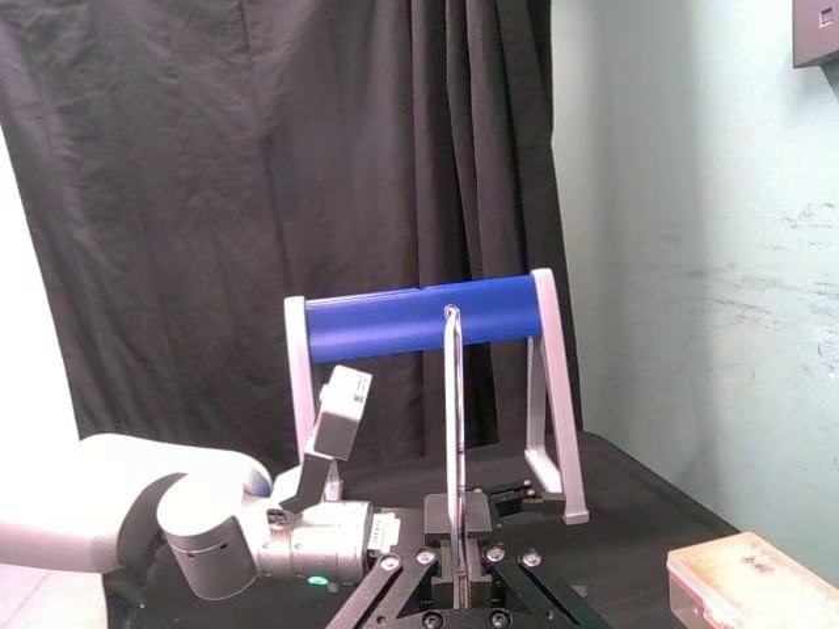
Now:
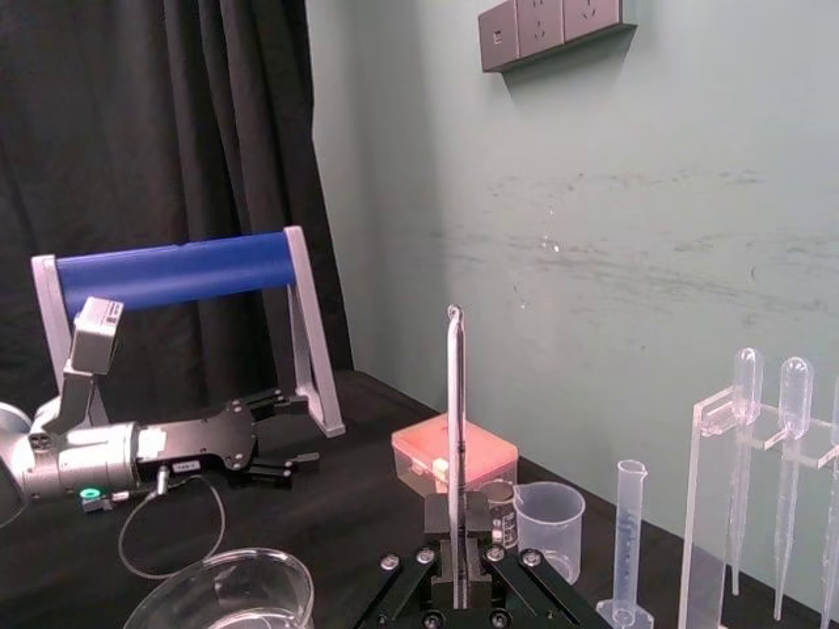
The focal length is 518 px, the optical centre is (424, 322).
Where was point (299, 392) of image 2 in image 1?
[531, 458]
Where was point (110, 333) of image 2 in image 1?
[356, 416]
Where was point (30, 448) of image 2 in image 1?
[267, 522]
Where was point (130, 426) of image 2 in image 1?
[364, 507]
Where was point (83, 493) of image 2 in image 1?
[311, 580]
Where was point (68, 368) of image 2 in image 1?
[310, 449]
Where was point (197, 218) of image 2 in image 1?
[428, 252]
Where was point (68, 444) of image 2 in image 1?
[302, 522]
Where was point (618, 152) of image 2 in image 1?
out of view
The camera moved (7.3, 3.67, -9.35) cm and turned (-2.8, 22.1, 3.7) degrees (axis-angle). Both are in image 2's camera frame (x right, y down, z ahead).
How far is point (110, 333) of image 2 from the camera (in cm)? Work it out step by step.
Match in image 1: (356, 416)
Lens distortion: small
Corrected for the turn = (356, 416) rotated by (2.8, -22.1, -3.7) degrees = (138, 413)
Parallax in y = 413 - 333 = 80 px
Pixels from centre = 413 - 322 = 91 px
Depth = (focal length * move down - pixels from centre * move ahead) / parallax = (518 * 3.67 - 91 * (-9.35)) / 80 = (1901.06 - (-850.85)) / 80 = 2751.91 / 80 = 34.4 cm
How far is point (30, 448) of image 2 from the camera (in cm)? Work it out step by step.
Match in image 1: (267, 522)
Lens distortion: small
Corrected for the turn = (267, 522) rotated by (2.8, -22.1, -3.7) degrees = (29, 552)
Parallax in y = 552 - 448 = 104 px
Pixels from centre = 552 - 322 = 230 px
Depth = (focal length * move down - pixels from centre * move ahead) / parallax = (518 * 3.67 - 230 * (-9.35)) / 104 = (1901.06 - (-2150.5)) / 104 = 4051.56 / 104 = 39.0 cm
